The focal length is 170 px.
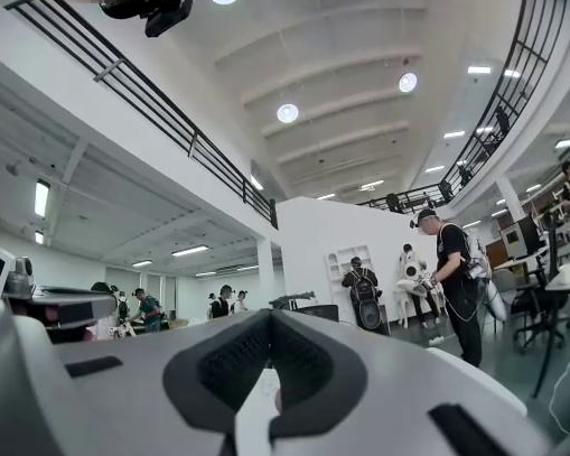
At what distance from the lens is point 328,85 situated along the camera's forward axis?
14.153 feet

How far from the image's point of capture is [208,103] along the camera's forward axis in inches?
121.64

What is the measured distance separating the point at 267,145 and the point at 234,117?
7.421ft

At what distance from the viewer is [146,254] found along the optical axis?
4540 mm

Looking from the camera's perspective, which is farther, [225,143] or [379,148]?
[379,148]

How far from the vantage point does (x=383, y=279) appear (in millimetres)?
3573

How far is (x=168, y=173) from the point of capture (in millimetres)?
1586

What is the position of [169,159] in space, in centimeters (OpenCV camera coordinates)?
(-133.4, -80.5, 163.9)

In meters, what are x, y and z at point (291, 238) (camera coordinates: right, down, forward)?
(0.188, 0.277, 4.648)

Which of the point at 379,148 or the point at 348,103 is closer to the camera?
the point at 348,103

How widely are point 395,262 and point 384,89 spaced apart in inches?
221.20

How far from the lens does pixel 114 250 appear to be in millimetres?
3677

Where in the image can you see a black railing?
[132, 86]

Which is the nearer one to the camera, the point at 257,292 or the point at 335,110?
the point at 335,110

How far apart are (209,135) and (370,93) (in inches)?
212.24

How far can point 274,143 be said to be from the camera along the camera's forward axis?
627.0 cm

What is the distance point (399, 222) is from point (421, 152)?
4.86 m

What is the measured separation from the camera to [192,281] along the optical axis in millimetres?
7646
